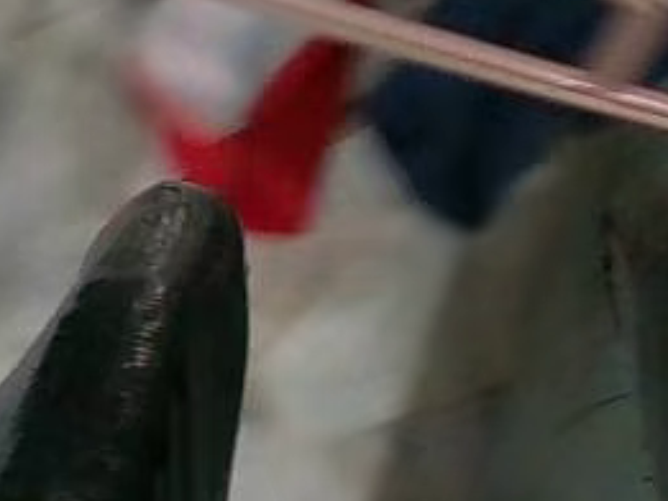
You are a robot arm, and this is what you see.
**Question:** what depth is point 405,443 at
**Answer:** 1001 millimeters

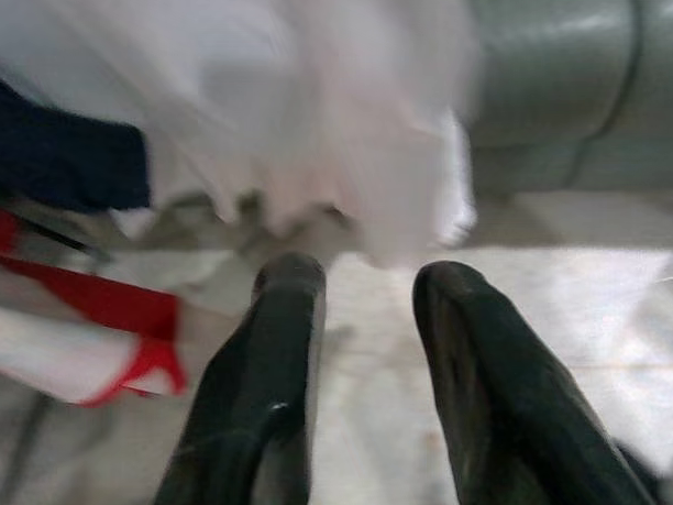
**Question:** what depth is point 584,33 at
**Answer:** 490 millimeters

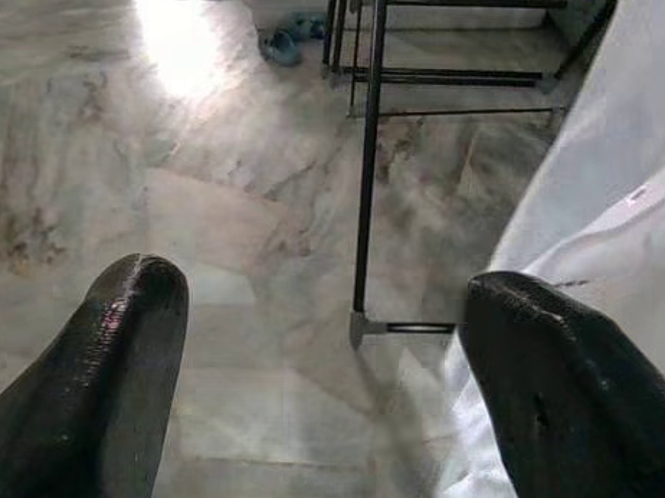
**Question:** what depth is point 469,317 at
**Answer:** 106 millimeters

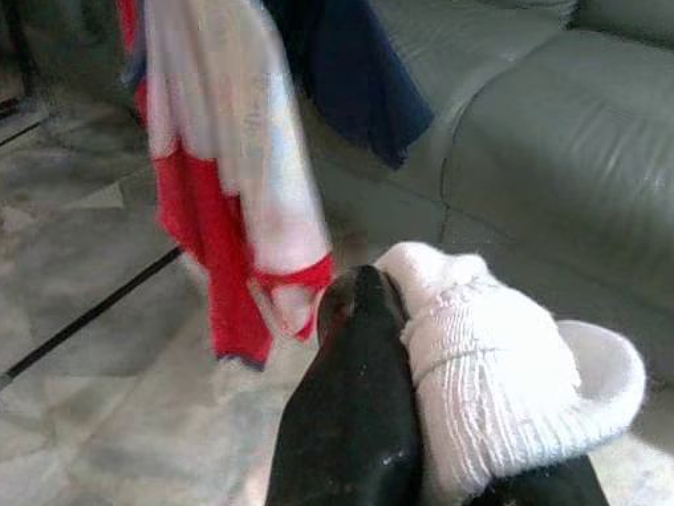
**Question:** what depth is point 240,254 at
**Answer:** 617 millimeters

